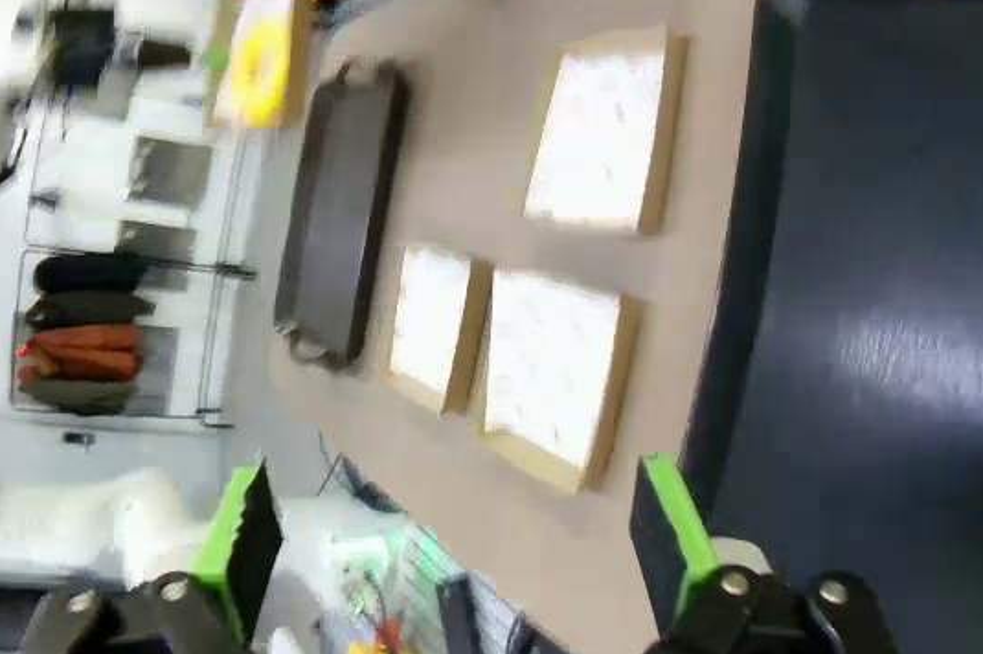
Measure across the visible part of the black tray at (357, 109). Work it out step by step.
True span ≈ 41.7 cm
Edge pixels: (311, 362), (365, 66)
Span in the image = √((365 - 311)² + (362 - 66)²) = 301 px
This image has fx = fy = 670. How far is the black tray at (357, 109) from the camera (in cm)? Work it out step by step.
Distance from the camera = focal length · true span / span in the image = 670 · 41.7 / 301 = 92.8 cm
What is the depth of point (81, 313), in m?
3.399
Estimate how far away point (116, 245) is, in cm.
367.4
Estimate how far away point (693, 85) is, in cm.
43.3
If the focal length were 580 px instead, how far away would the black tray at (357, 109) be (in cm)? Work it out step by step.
Distance from the camera = focal length · true span / span in the image = 580 · 41.7 / 301 = 80.4 cm
